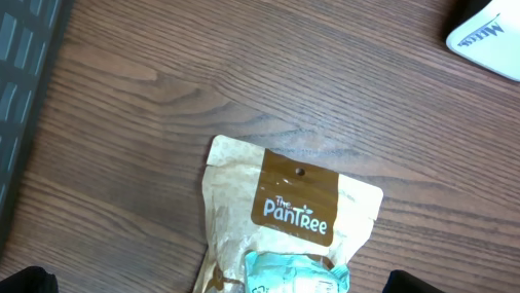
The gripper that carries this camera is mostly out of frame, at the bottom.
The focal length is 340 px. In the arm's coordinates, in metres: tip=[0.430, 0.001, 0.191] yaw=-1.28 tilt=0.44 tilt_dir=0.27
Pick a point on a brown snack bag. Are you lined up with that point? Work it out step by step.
Brown snack bag: at (286, 208)
Spot straight below the gripper: (208, 209)
Gap right in the picture ≈ 0.060 m
Gap up in the picture ≈ 0.002 m
Picture right, in the arm's axes = (cos(yaw), sin(yaw)) = (cos(-1.28), sin(-1.28)) = (0.287, -0.958)
Picture up, in the arm's axes = (-sin(yaw), cos(yaw)) = (0.958, 0.287)
Move = gap right · picture right + gap up · picture up = 0.060 · (0.287, -0.958) + 0.002 · (0.958, 0.287) = (0.019, -0.057) m
Target = tip + move = (0.430, 0.001) + (0.019, -0.057) = (0.449, -0.056) m
Length of the move = √(0.019² + (-0.057)²) = 0.060 m
Lined up (within 0.02 m)? 0.060 ≥ 0.02, so no
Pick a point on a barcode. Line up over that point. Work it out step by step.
Barcode: at (325, 290)
Spot straight below the gripper: (208, 209)
Gap right in the picture ≈ 0.084 m
Gap up in the picture ≈ -0.054 m
Picture right, in the arm's axes = (cos(yaw), sin(yaw)) = (cos(-1.28), sin(-1.28)) = (0.287, -0.958)
Picture up, in the arm's axes = (-sin(yaw), cos(yaw)) = (0.958, 0.287)
Move = gap right · picture right + gap up · picture up = 0.084 · (0.287, -0.958) + (-0.054) · (0.958, 0.287) = (-0.028, -0.096) m
Target = tip + move = (0.430, 0.001) + (-0.028, -0.096) = (0.402, -0.095) m
Length of the move = √((-0.028)² + (-0.096)²) = 0.100 m
Lined up to begin with (within 0.02 m)? 0.100 ≥ 0.02, so no
